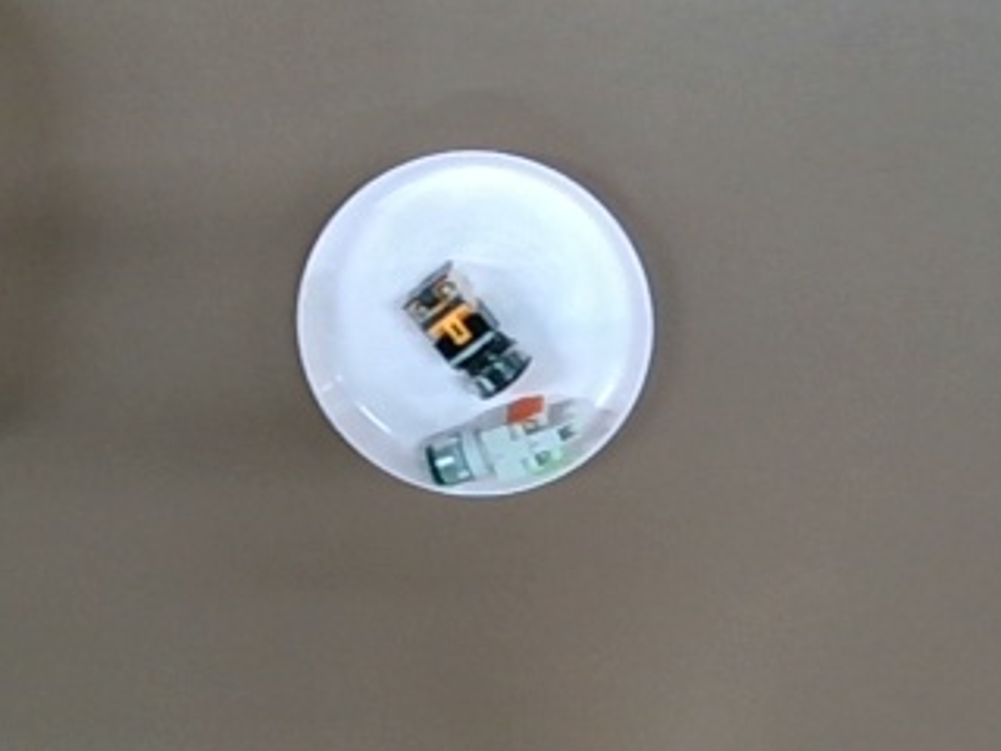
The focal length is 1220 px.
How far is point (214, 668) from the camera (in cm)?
71.0
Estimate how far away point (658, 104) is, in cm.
61.4
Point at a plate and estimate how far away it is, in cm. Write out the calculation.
Position in the image: (533, 245)
Opposite edges: (298, 323), (652, 323)
Size in pixels = 652 - 298 = 354 px
True size ≈ 18.4 cm
Distance = focal length * true size / size in pixels = 1220 * 18.4 / 354 = 63.4 cm
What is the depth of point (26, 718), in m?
0.724
